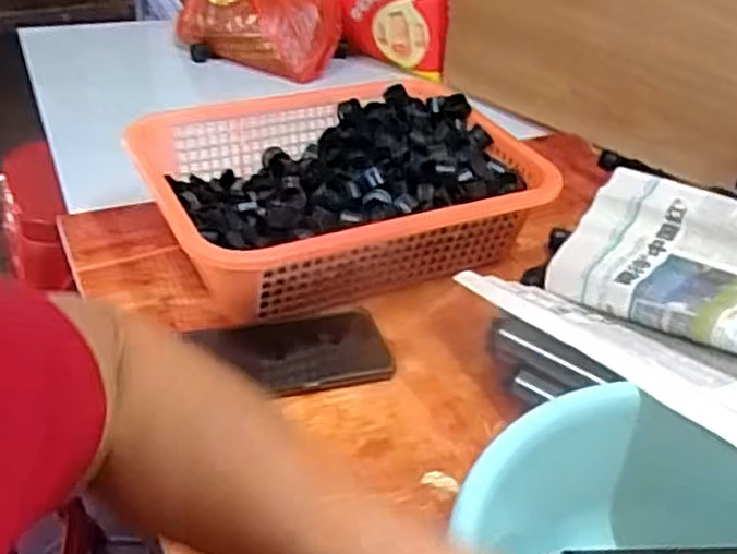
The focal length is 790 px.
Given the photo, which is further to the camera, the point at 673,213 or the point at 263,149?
the point at 263,149

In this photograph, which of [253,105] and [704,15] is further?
[704,15]

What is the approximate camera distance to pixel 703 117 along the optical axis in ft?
2.887

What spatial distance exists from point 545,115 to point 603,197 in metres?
0.363

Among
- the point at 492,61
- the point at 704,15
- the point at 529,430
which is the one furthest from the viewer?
the point at 492,61

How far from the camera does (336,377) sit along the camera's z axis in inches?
23.00

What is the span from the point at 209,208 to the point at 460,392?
278 millimetres

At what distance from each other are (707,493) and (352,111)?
19.01 inches

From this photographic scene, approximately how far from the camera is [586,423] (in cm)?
46.5

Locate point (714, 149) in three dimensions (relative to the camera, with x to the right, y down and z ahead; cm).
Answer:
(38.6, -14.2, 88.1)

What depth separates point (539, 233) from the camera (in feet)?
2.620

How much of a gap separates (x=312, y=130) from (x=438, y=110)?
0.129 meters

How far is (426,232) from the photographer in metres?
0.644

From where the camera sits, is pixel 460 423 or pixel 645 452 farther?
pixel 460 423

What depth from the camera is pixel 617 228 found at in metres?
0.662

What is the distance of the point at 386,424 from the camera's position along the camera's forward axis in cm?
55.8

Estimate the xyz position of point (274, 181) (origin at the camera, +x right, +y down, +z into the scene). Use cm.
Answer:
(-8.8, -8.9, 73.6)

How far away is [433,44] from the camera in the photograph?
1111mm

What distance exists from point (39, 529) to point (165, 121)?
751 mm

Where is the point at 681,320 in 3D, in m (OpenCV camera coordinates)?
(0.228, 0.031, 0.575)

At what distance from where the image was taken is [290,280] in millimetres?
607

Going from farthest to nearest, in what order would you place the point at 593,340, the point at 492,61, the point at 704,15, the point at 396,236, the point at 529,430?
the point at 492,61, the point at 704,15, the point at 396,236, the point at 593,340, the point at 529,430

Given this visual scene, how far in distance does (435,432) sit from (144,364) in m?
0.282
